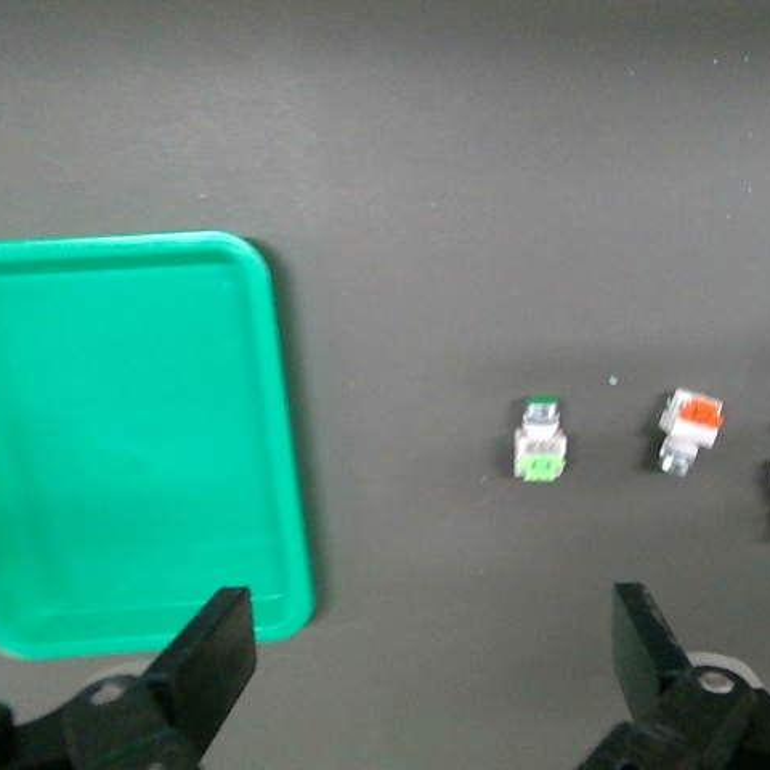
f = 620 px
Do I correct left or right to get aligned with the green tray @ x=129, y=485? left
what's the forward distance to the green tray from the fingertips along the gripper's axis
In inches, please. 13
